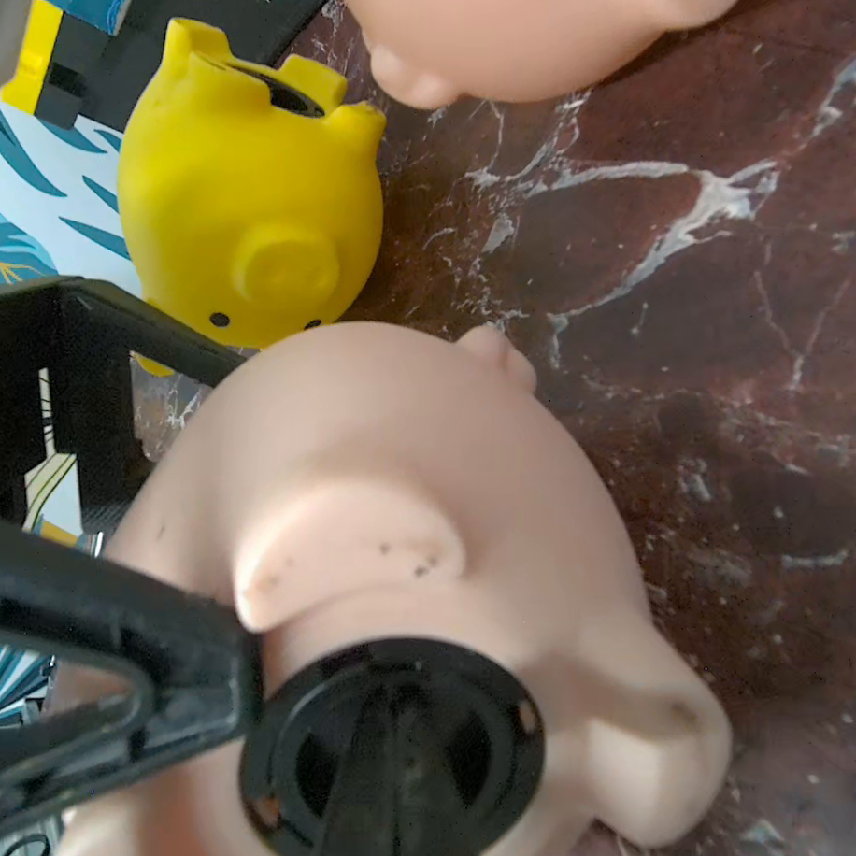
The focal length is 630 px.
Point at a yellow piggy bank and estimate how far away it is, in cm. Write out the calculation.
Pixel: (246, 154)
Endpoints: (120, 151), (378, 240)
Apparent span = √((378 - 120)² + (240 - 151)²) = 273 px
Physical span ≈ 9.7 cm
Distance from the camera = focal length × physical span / apparent span = 630 × 9.7 / 273 = 22.4 cm
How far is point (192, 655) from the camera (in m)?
0.08
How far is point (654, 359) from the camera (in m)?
0.15
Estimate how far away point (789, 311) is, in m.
0.13
